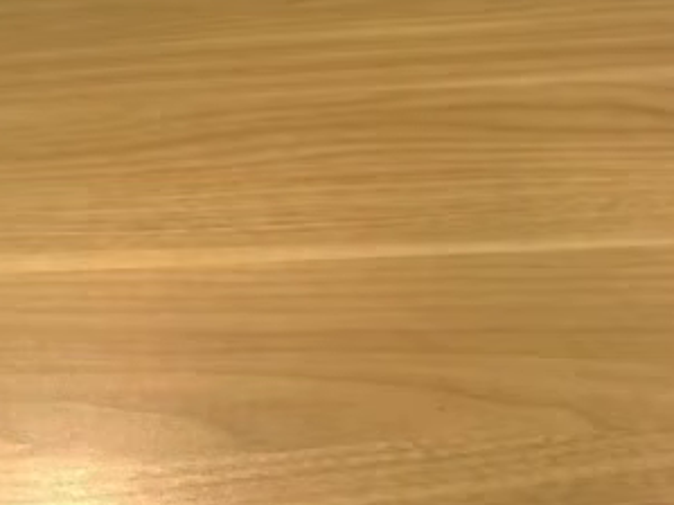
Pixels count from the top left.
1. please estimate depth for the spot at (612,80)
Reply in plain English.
The spot at (612,80) lies at roughly 402 millimeters from the camera.
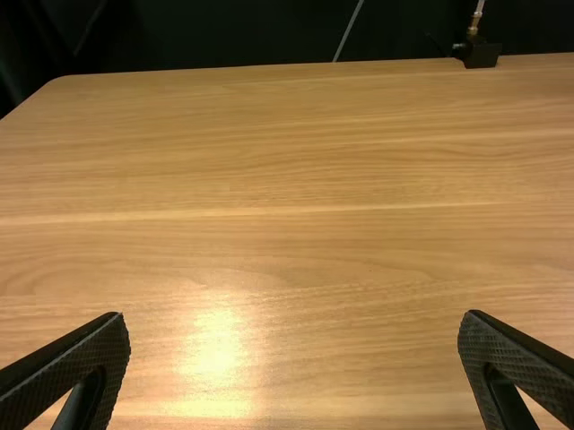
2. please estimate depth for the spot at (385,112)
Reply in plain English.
The spot at (385,112) lies at roughly 435 millimeters from the camera.
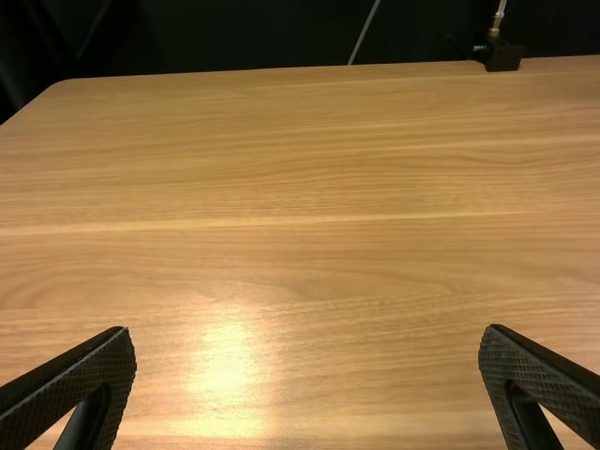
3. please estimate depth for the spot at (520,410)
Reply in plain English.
The spot at (520,410) lies at roughly 69 millimeters from the camera.
